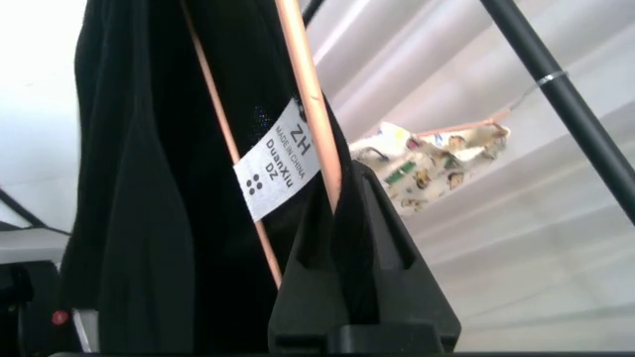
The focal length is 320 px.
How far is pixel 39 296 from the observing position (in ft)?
2.337

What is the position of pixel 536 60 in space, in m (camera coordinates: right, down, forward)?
(0.237, -0.127, 0.340)

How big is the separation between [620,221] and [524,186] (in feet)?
0.655

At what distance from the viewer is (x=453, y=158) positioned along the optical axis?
0.451 meters

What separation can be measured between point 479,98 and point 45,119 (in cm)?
138.3

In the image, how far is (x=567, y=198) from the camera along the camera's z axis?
75.9cm

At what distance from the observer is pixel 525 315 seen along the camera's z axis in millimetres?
881

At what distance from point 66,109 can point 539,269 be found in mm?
1576

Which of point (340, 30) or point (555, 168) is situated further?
point (340, 30)

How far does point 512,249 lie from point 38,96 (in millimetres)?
1590

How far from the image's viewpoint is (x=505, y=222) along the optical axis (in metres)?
0.880

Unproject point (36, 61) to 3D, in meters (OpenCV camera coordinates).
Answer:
(-1.001, -0.419, 1.121)

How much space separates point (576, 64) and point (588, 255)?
1.448 feet

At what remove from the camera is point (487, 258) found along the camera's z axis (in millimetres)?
936

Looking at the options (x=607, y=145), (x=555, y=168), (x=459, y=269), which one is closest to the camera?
(x=607, y=145)

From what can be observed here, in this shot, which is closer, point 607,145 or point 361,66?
point 607,145

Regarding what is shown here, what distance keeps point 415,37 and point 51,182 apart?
4.053 feet

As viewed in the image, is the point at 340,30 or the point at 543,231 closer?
the point at 543,231

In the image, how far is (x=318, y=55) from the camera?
1.218 m

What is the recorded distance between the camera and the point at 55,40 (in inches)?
46.41

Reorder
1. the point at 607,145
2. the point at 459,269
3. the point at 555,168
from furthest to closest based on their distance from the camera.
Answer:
the point at 459,269
the point at 555,168
the point at 607,145

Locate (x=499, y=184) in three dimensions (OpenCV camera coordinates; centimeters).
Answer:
(50.5, 1.6, 87.7)

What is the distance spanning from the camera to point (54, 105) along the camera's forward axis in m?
1.100
